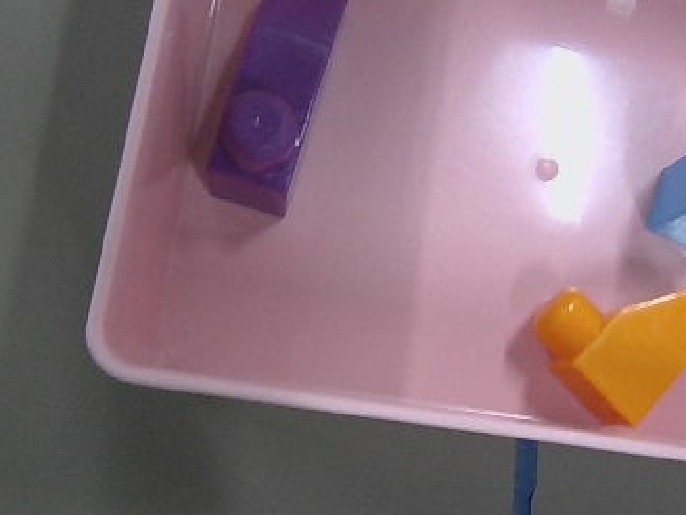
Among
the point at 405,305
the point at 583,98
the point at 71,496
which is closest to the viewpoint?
the point at 71,496

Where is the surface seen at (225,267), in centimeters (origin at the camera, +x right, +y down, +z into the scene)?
(-4.7, 0.4, 36.9)

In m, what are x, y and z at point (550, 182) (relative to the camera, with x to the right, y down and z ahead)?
(0.093, -0.034, 0.396)

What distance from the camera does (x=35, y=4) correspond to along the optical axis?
0.382 m

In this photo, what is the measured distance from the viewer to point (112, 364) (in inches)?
10.55

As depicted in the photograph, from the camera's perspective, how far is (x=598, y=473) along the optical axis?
14.76 inches

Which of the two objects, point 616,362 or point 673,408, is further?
point 673,408

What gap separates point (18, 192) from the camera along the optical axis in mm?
367

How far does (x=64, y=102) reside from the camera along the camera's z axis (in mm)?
376

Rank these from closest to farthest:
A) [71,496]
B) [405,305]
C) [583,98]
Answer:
[71,496] → [405,305] → [583,98]

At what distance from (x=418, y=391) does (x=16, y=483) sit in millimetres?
159

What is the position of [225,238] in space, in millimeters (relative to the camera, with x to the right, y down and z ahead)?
(-47, -7, 371)

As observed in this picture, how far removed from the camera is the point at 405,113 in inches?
15.44

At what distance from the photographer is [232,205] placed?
374 mm

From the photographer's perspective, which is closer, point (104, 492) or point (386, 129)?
point (104, 492)

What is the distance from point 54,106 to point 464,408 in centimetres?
20.5

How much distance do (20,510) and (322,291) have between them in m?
0.142

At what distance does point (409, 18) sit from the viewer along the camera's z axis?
40.0cm

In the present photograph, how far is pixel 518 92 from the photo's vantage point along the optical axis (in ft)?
1.318

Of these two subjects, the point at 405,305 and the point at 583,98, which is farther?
the point at 583,98

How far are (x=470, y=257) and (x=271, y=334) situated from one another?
91mm

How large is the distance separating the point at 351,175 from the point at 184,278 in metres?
0.081

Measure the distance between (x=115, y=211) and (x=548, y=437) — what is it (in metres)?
0.150
